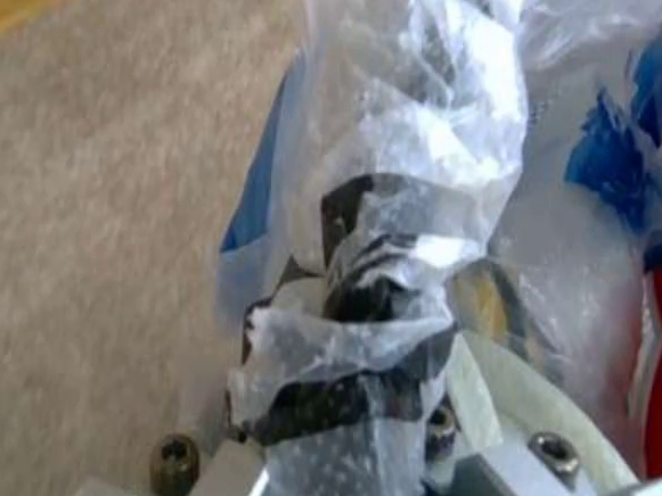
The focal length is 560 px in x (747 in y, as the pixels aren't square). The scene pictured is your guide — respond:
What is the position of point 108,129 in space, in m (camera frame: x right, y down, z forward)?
(-0.185, -0.075, 0.448)

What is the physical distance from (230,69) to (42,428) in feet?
0.995

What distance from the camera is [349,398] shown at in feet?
0.307

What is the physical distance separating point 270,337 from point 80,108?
0.410 meters

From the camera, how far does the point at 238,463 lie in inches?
3.56

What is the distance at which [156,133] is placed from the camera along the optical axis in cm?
46.5

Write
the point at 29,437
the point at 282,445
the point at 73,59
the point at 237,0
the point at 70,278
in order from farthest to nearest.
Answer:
the point at 237,0 → the point at 73,59 → the point at 70,278 → the point at 29,437 → the point at 282,445

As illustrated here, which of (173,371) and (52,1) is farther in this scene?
(52,1)

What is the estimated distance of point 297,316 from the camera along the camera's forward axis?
100 millimetres

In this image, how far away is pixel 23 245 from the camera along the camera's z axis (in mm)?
378

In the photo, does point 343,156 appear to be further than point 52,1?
No

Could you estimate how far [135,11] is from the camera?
1.683 feet

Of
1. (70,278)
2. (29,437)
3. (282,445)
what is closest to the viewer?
(282,445)

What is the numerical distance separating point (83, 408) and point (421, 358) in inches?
12.41

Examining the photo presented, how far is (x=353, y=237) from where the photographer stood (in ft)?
0.340

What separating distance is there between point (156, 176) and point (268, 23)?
0.199 metres

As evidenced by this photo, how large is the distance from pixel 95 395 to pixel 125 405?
0.069ft

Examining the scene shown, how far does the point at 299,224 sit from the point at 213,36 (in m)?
0.463

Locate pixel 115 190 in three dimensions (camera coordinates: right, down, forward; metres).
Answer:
(-0.171, -0.035, 0.426)

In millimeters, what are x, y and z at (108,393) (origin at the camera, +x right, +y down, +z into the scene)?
(-152, 74, 359)

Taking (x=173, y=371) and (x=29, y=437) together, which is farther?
(x=173, y=371)

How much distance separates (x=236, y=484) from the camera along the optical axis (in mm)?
87

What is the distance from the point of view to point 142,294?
15.73 inches
